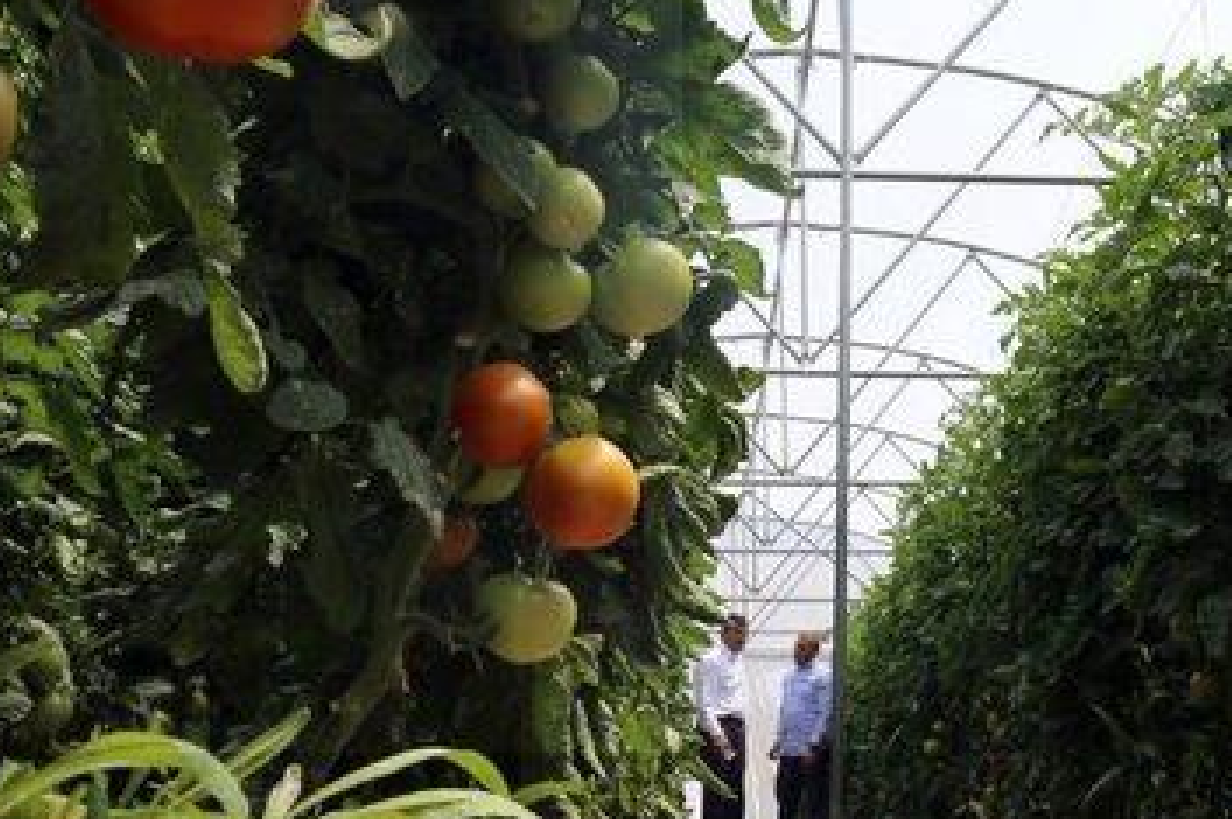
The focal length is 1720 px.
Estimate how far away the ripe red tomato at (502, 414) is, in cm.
193.2
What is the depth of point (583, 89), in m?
1.99
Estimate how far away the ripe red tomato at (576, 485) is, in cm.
200.6
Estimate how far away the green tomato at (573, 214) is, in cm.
193.2
